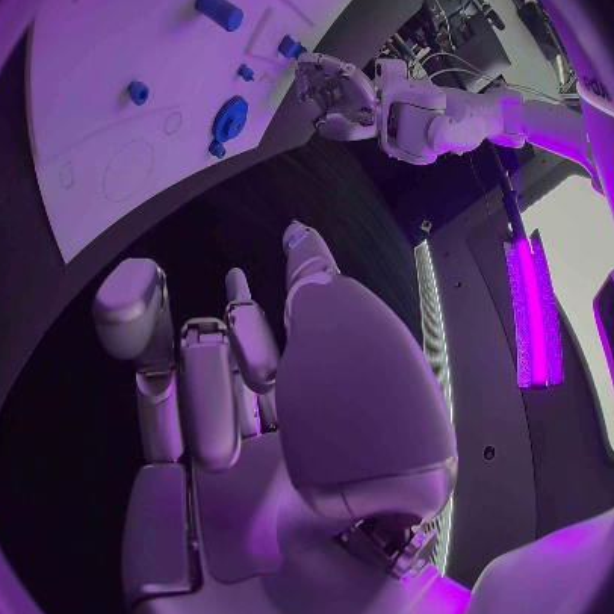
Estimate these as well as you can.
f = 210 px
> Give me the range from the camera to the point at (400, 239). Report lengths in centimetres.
243.8 cm.
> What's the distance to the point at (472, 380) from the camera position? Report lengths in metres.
1.150 m.
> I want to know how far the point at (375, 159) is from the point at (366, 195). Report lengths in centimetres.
68.1 cm.
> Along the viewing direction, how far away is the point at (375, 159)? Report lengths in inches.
95.7 in.
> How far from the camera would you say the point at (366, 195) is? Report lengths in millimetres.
2177 mm.
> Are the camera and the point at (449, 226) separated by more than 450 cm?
No.
